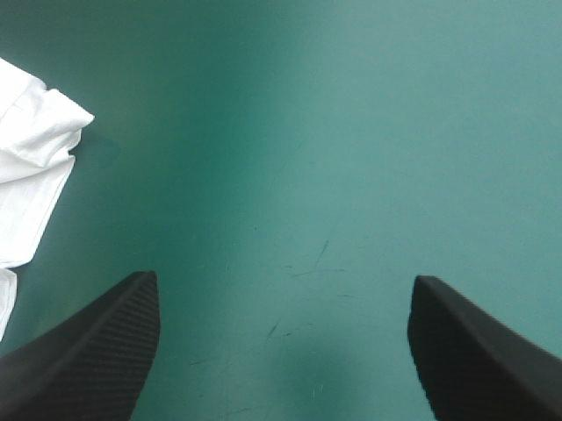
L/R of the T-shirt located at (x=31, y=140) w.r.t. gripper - left
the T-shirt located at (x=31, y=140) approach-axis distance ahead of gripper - 286 millimeters
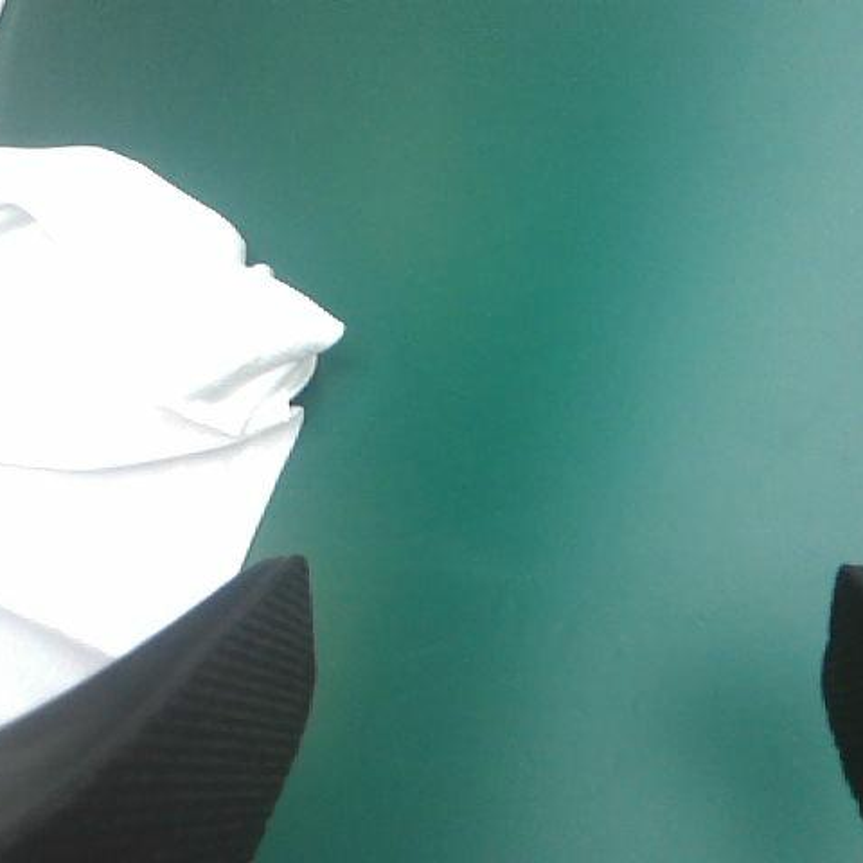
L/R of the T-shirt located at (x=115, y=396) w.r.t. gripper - left
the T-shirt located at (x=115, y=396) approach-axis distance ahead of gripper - 275 millimeters
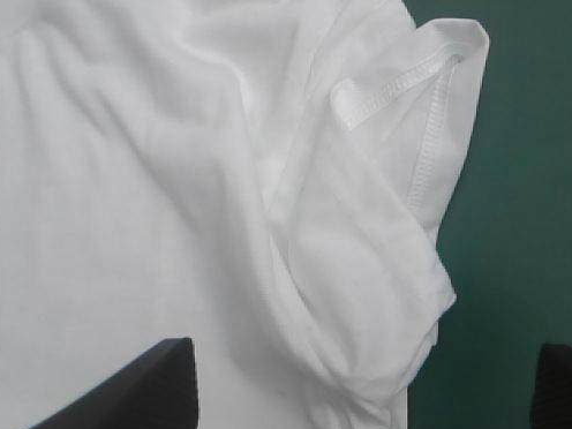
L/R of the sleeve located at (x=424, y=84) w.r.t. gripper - right
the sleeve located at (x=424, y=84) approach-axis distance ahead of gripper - 167 millimeters
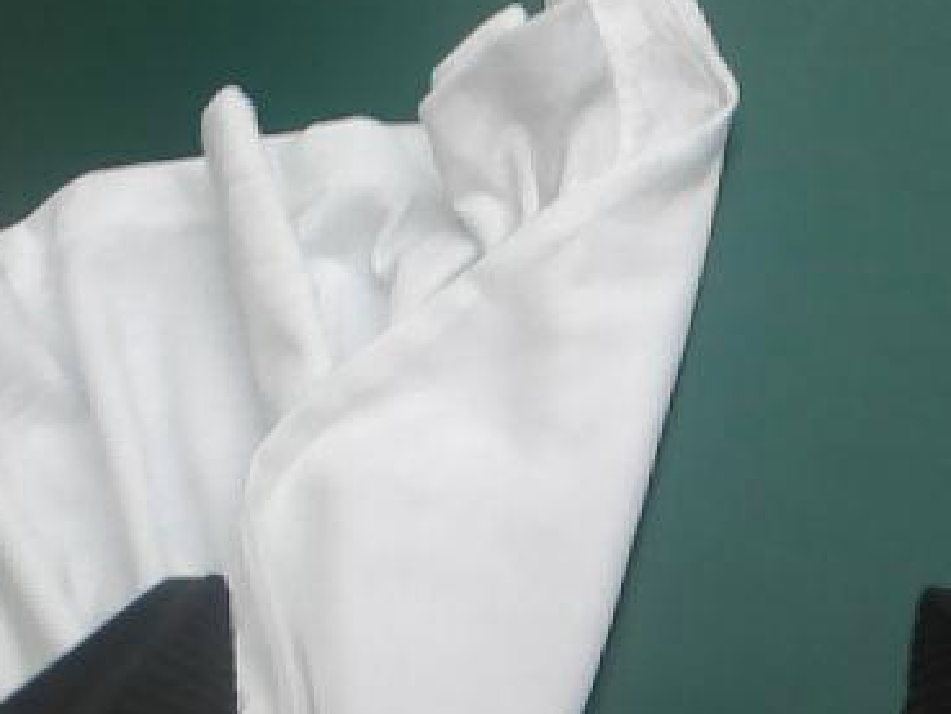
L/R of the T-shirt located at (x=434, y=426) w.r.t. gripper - left
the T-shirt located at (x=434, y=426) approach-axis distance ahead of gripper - 173 millimeters
